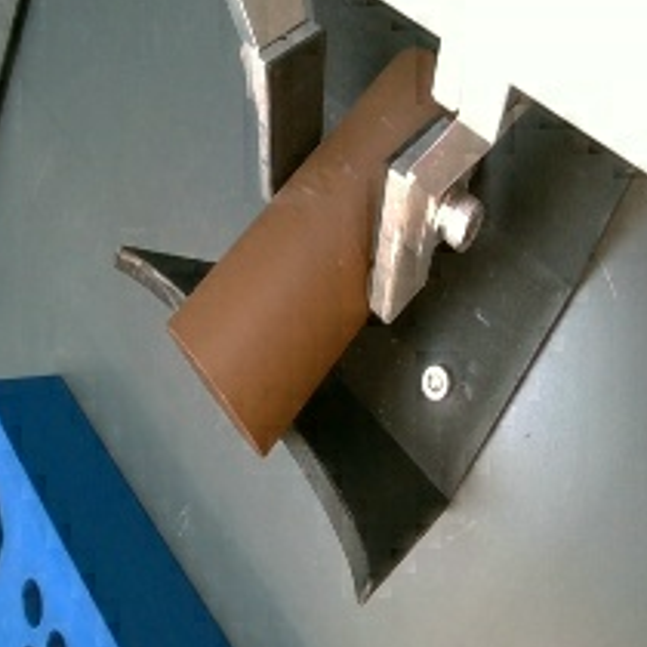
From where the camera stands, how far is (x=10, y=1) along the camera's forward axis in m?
0.326

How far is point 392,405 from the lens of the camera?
190mm

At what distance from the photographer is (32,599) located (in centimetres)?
24.5

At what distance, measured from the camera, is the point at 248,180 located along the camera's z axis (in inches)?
9.27

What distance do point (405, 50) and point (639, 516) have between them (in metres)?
0.135

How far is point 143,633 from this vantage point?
8.48 inches

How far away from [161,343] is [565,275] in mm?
199

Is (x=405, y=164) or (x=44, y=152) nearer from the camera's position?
(x=405, y=164)

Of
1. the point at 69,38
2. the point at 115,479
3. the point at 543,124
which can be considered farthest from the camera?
the point at 69,38

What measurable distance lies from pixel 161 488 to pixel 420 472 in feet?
0.499

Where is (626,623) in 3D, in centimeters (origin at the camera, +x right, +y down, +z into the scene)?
(9.8, 7.3, 15.7)

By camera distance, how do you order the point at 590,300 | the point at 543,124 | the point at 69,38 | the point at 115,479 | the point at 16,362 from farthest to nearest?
the point at 16,362
the point at 69,38
the point at 115,479
the point at 590,300
the point at 543,124

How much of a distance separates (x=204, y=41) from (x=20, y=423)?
0.616 ft

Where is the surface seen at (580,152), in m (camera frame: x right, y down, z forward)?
(0.071, -0.035, 0.134)

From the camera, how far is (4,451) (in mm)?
252

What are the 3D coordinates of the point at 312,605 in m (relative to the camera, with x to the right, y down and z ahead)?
(-0.005, 0.095, 0.215)

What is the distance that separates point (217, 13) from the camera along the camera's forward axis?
24.7 cm

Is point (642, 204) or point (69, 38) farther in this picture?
point (69, 38)

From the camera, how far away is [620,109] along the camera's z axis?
0.067 m

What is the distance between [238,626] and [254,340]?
159 mm

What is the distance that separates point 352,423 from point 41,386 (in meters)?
0.219

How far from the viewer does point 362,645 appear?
20.3 centimetres
